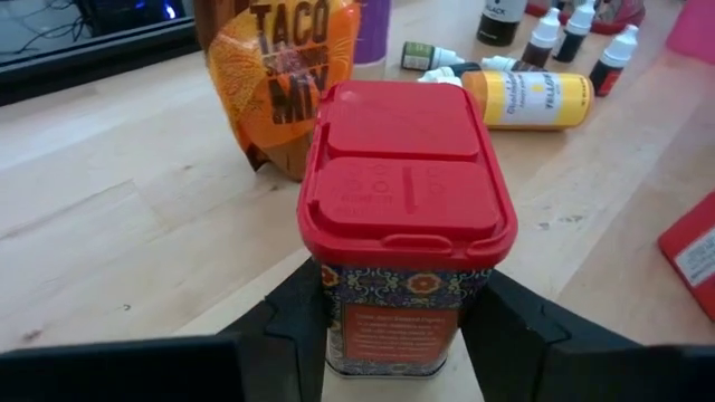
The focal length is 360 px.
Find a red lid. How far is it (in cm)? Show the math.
Position in the image: (406, 202)
Edge pixels: (307, 173), (501, 176)
Size in the image = √((501 - 307)² + (176 - 173)²) = 194 px
Physical size ≈ 4.0 cm
Depth = focal length · physical size / size in the image = 360 · 4.0 / 194 = 7.4 cm
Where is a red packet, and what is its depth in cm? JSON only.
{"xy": [686, 241], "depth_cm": 15.9}
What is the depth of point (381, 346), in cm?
10.0
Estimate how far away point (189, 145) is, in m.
0.203
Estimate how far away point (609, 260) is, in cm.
16.8
